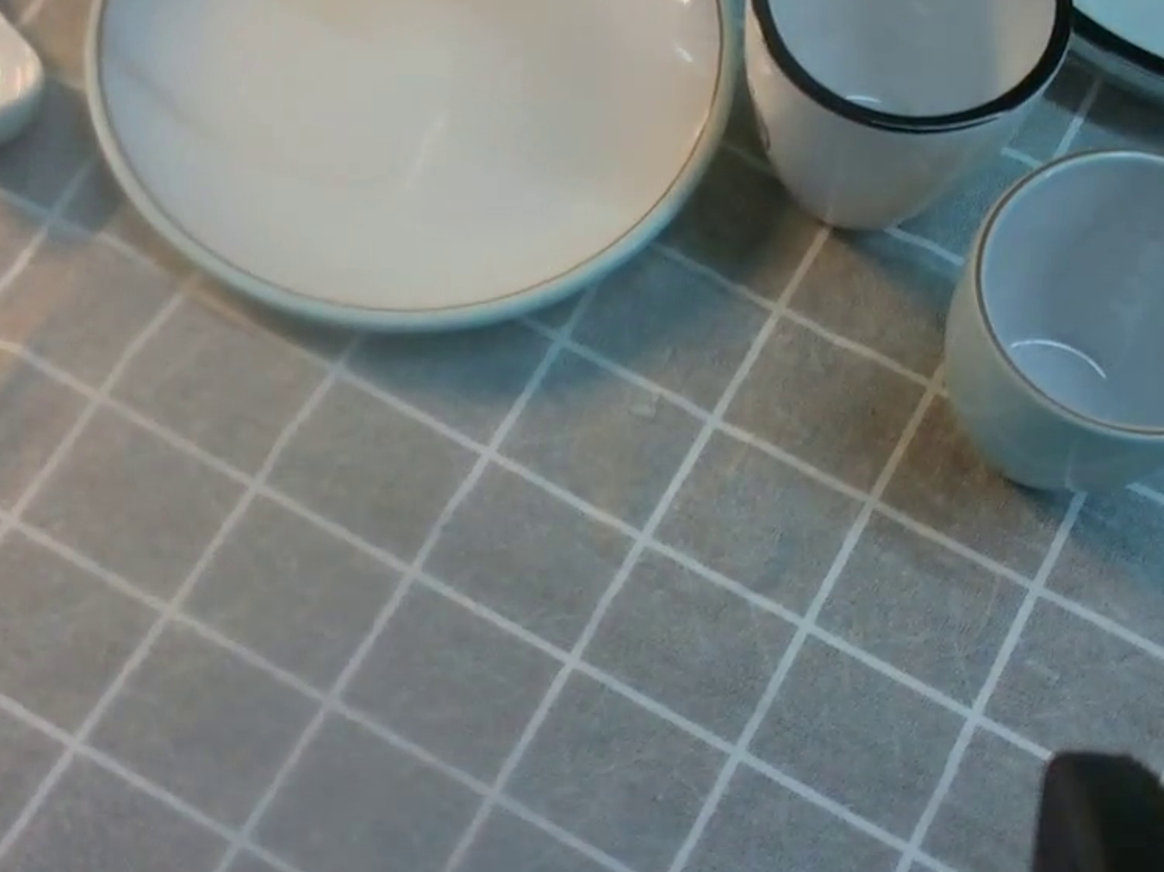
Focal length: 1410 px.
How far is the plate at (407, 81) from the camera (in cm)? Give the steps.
Physical size ~ 17.3 cm
Opposite edges: (94, 115), (726, 115)
Apparent size = 726 - 94 = 632 px
Depth = focal length * physical size / apparent size = 1410 * 17.3 / 632 = 38.6 cm
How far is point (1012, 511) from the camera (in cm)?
38.0
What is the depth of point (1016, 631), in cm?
37.0
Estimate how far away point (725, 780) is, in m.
0.36
